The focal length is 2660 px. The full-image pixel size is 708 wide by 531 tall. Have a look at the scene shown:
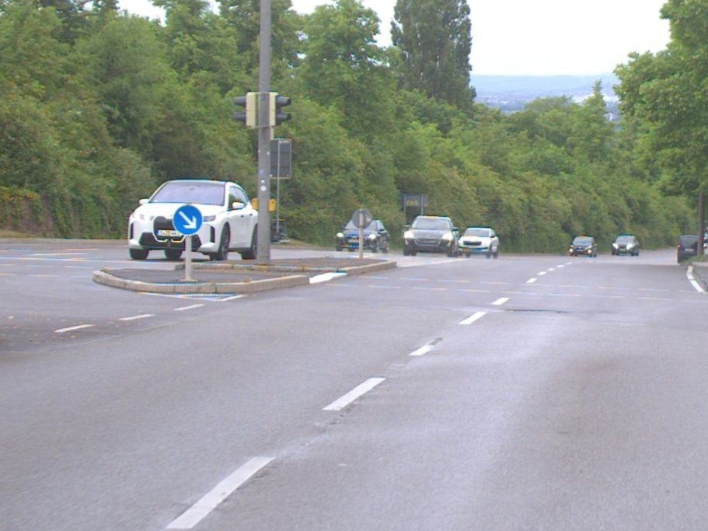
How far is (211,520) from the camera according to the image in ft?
40.5

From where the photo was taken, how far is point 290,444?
51.5 ft

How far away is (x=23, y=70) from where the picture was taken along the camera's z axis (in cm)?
7944

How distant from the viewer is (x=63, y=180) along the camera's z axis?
7728cm

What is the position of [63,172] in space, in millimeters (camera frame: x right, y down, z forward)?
(-8377, -2686, 77316)

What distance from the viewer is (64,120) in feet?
253

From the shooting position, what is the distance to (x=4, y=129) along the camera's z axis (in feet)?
248

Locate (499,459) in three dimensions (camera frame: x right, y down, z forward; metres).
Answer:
(0.83, 1.10, 15.28)

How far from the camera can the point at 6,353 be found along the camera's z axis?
2222cm

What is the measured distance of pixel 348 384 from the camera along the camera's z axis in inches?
790

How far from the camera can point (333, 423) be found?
17.1m
